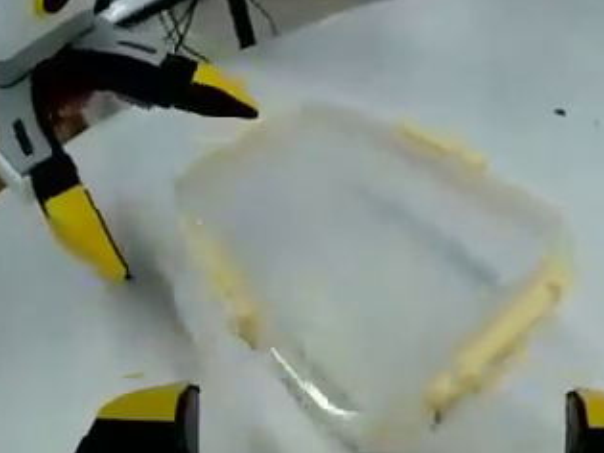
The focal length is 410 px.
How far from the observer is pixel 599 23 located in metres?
0.445

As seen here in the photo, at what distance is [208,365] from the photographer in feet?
0.683

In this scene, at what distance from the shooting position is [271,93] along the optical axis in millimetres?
452

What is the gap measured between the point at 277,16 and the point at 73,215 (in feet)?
14.136

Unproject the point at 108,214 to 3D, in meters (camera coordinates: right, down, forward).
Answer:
(-0.184, -0.010, 0.354)

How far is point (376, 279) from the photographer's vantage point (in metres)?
0.220

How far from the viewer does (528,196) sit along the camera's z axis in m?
0.231

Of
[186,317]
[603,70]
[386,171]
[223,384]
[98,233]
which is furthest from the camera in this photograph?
[603,70]

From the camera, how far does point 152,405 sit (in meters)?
0.097

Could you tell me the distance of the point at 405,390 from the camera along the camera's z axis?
0.168 m

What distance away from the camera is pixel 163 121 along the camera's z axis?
18.98 inches

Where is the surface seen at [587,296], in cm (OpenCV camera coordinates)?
(14.4, 3.8, 16.9)

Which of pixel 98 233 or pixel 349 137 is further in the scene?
pixel 349 137

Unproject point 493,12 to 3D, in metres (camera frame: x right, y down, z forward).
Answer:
(0.299, -0.352, 0.541)

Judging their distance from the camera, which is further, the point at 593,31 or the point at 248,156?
the point at 593,31

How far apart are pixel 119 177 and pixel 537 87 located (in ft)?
1.429

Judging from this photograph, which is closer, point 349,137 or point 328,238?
point 328,238

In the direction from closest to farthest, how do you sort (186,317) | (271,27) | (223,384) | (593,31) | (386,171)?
(223,384), (186,317), (386,171), (593,31), (271,27)

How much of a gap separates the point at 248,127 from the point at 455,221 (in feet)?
0.796

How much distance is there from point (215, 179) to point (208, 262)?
0.099m

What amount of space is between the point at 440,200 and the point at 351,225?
5.9cm

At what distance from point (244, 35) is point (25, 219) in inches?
23.15

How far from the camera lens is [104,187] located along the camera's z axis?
1.301 ft
